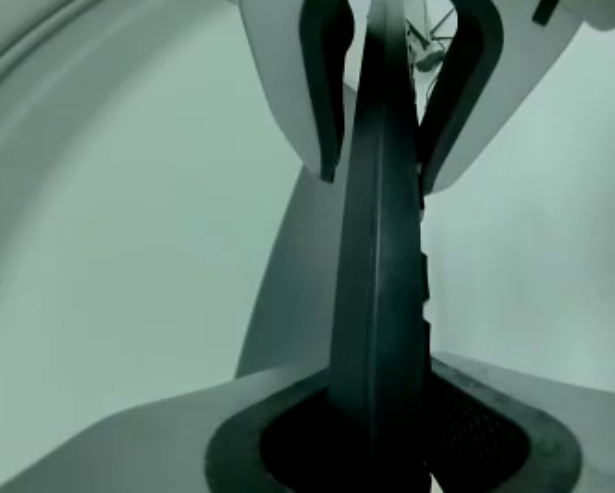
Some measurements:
How much more distant than the point at column 373, row 358 is the point at column 560, row 267? Report lengths in millimetres. Digits only.
183
How far is the point at column 471, row 347 from where the picture was taken? Report lengths in millimetres. Digits only.
329
How far away from the viewer does the point at column 223, row 151 sit? Report lengths in millimetres. Digits only.
677
